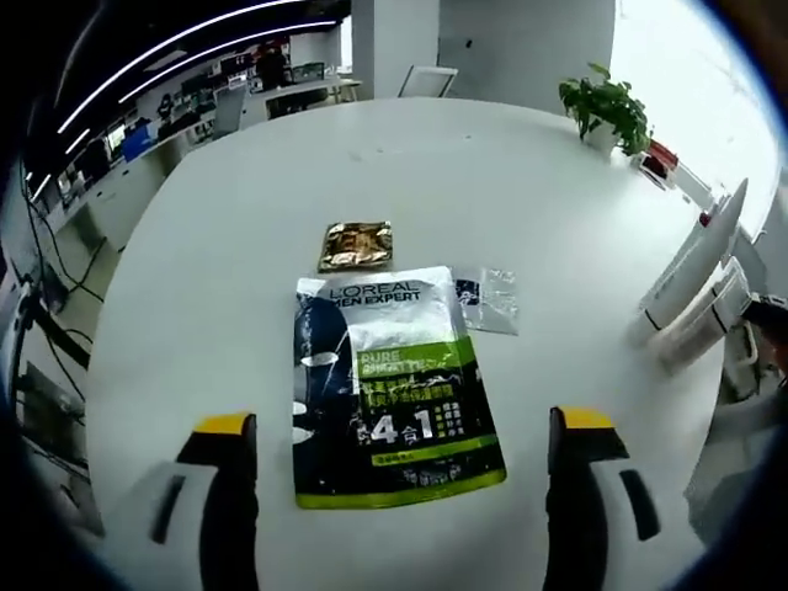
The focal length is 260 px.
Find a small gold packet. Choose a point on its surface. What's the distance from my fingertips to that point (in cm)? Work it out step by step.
Where the fingertips would meet: pixel (394, 395), depth ≈ 12.4 cm
Small gold packet: pixel (353, 245), depth ≈ 22.8 cm
Forward = object depth − fingertip depth = 22.8 − 12.4 = 10.4 cm
Right of the fingertips ≈ -3.8 cm
Down from the fingertips ≈ -9.5 cm
Distance = √(forward² + right² + down²) = √(10.4² + (-3.8)² + (-9.5)²) = 14.6 cm
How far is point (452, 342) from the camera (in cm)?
16.7
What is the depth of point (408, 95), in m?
0.883
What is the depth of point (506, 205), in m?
0.283
